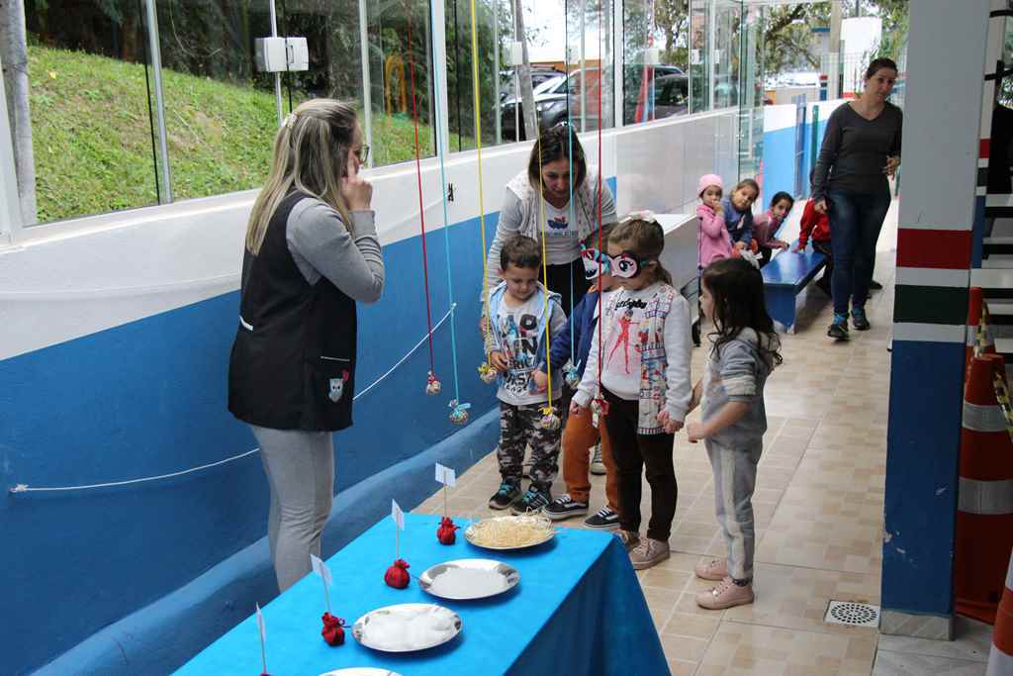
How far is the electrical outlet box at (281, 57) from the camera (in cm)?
423.0
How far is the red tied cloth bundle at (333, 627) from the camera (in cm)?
233.2
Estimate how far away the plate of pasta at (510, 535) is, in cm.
286.9
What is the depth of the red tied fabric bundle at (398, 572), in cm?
261.5
